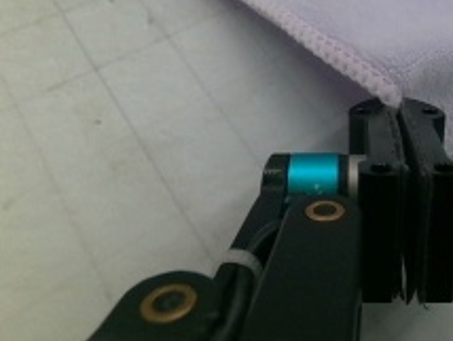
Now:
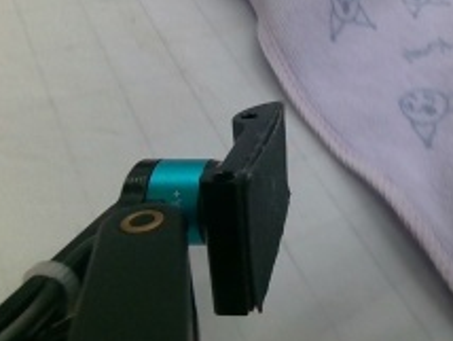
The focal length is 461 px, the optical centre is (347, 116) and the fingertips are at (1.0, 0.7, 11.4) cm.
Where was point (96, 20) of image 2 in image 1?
[42, 134]
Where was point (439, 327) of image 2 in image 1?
out of view
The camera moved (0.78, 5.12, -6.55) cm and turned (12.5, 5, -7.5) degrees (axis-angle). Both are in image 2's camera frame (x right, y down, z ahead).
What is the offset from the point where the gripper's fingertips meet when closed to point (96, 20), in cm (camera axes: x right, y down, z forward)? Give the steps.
Same point in image 1: (42, 134)
Lens distortion: small
Corrected for the turn = (42, 134) rotated by (-12.5, -5, 7.5) degrees = (-35, 194)
Shift in y = 194 − 20 = 174 px
Pixels from centre = 194 − 116 = 78 px
Depth = (focal length × move down − pixels from centre × move ahead) / shift = (461 × 5.12 − 78 × (-6.55)) / 174 = (2360.32 − (-510.9)) / 174 = 2871.22 / 174 = 16.5 cm
Right of the camera = (x − centre x) × depth / focal length = (96 − 347) × 16.5 / 461 = -9.0 cm
Down from the camera = (y − centre y) × depth / focal length = (20 − 116) × 16.5 / 461 = -3.4 cm
Offset = (right, down, depth) − fingertips = (-9.0, -3.4, 16.5) − (1.0, 0.7, 11.4) = (-10.0, -4.1, 5.1) cm
Between the fingers? no
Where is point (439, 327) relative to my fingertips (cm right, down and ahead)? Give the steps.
Same point in image 1: out of view, so can't triangulate
Depth ≈ 12.0 cm
Right of the camera = (x − centre x) × depth / focal length = (439 − 347) × 12.0 / 461 = 2.4 cm
Down from the camera = (y − centre y) × depth / focal length = (327 − 116) × 12.0 / 461 = 5.5 cm
Offset = (right, down, depth) − fingertips = (2.4, 5.5, 12.0) − (1.0, 0.7, 11.4) = (1.4, 4.8, 0.6) cm
Between the fingers? no
